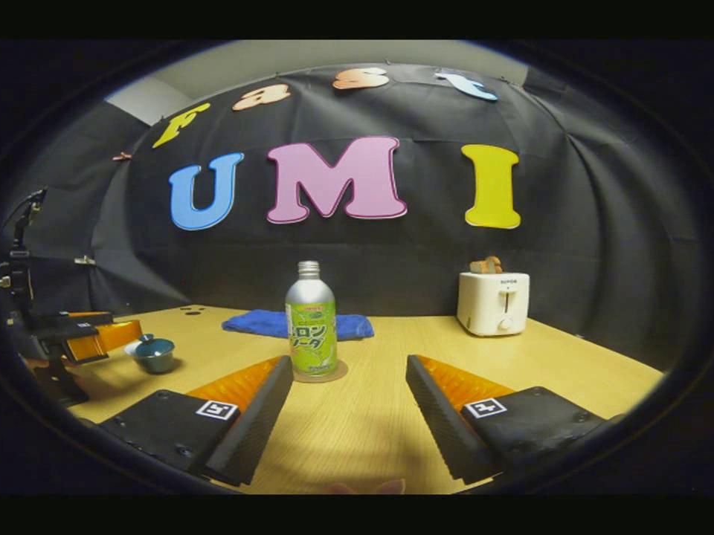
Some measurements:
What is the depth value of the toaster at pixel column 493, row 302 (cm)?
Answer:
About 40.9 cm
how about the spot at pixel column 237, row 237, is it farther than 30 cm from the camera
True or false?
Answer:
True
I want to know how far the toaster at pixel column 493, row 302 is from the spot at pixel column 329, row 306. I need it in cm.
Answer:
About 32.9 cm
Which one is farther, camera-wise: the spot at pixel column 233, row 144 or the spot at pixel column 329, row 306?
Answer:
The spot at pixel column 233, row 144
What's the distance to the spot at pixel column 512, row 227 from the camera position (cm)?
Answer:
About 55.2 cm
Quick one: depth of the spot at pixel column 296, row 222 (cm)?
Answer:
About 61.4 cm
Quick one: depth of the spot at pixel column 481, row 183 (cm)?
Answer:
About 54.4 cm
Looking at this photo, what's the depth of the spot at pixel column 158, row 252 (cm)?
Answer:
About 59.2 cm
